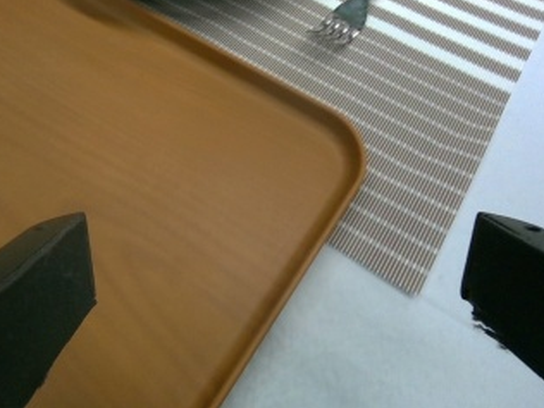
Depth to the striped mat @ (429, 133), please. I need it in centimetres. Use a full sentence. The image puts the striped mat @ (429, 133) at a depth of 22.2 cm.
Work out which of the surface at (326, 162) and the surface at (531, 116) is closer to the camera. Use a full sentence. Comparing how far the surface at (326, 162) and the surface at (531, 116) are from the camera, the nearer is the surface at (326, 162).
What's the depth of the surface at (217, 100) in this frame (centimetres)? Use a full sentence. From the lens, the surface at (217, 100) is about 21.2 cm away.
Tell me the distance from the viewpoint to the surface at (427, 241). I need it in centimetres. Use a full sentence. The surface at (427, 241) has a depth from the camera of 19.2 cm.
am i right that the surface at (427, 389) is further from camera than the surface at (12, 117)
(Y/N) N
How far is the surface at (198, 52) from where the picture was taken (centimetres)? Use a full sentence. The surface at (198, 52) sits 22.1 cm from the camera.
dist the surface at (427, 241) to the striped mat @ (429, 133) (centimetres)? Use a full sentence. As the crow flies, the surface at (427, 241) to the striped mat @ (429, 133) is 6.8 cm.
